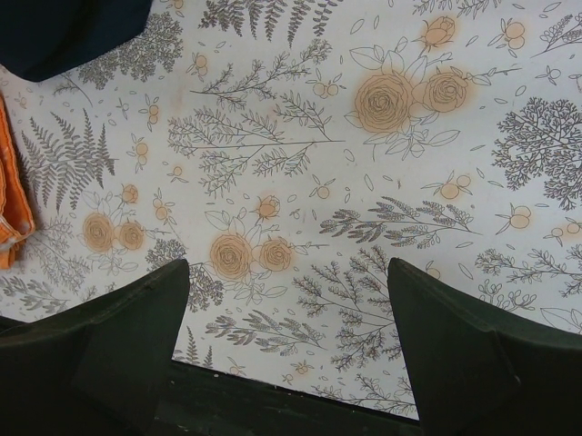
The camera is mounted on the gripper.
the navy garment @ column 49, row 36 along-axis offset from the jaw tips = 23.7 cm.
left/right shift for the navy garment = Left 20.9 cm.
